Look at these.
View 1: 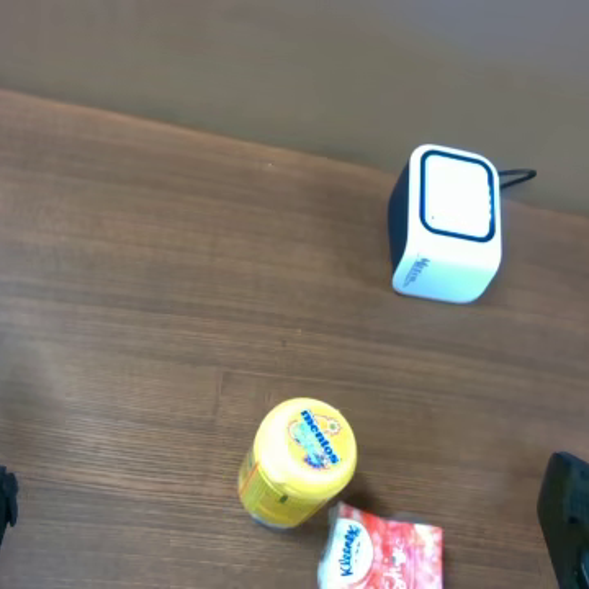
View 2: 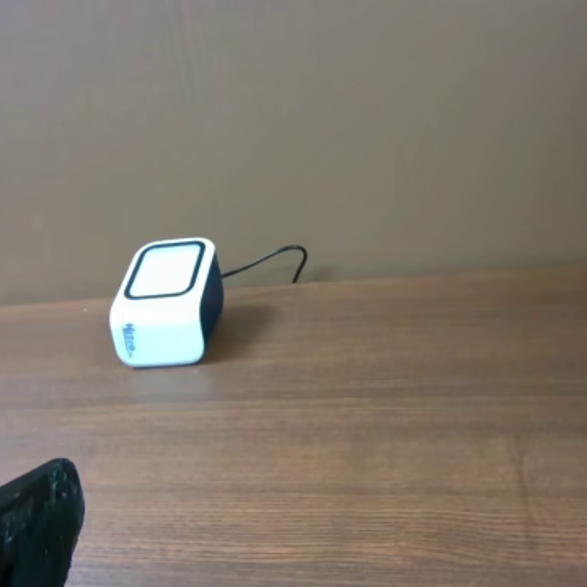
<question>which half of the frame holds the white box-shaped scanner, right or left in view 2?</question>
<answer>left</answer>
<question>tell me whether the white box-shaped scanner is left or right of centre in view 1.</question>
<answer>right</answer>
